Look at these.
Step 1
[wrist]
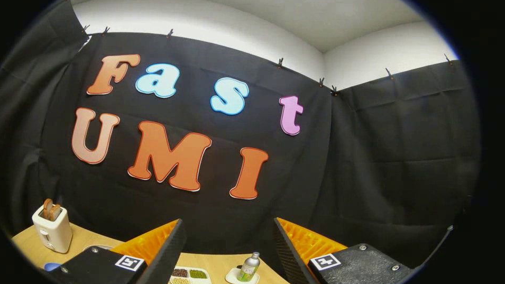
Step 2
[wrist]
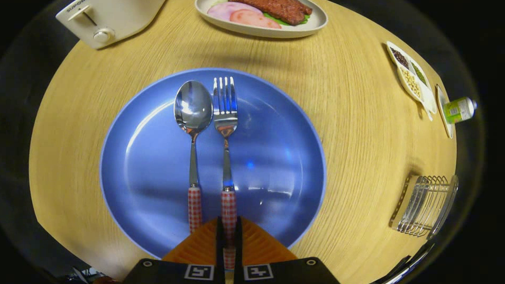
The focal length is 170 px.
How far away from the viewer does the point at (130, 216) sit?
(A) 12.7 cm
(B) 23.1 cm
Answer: (A) 12.7 cm
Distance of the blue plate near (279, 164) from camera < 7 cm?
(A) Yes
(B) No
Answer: (B) No
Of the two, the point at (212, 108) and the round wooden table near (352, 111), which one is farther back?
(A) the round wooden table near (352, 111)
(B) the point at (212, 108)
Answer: (A) the round wooden table near (352, 111)
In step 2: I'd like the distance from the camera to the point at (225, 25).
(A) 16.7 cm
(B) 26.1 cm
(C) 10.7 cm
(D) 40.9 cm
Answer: (A) 16.7 cm
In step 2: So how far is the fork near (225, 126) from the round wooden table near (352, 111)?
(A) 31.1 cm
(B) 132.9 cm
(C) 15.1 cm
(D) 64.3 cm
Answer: (C) 15.1 cm
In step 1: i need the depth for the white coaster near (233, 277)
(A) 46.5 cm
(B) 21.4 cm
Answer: (A) 46.5 cm
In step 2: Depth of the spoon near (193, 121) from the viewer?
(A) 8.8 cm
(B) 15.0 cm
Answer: (B) 15.0 cm
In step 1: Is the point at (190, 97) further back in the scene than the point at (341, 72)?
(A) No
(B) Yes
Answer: (A) No
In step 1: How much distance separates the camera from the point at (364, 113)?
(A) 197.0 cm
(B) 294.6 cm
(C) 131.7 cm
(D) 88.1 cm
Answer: (D) 88.1 cm
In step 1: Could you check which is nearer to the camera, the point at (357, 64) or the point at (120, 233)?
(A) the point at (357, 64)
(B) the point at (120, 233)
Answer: (B) the point at (120, 233)
